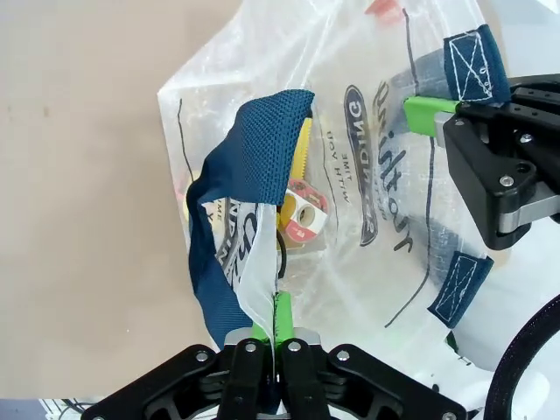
Operator: How far does the camera sit from the point at column 192, row 111?
Robot: Roughly 34.4cm
Operator: Does this frame include the navy handle? Reply YES or NO.
Robot: YES
Operator: I'd like the distance from the camera to the point at column 144, row 127.
Robot: Roughly 33.6cm
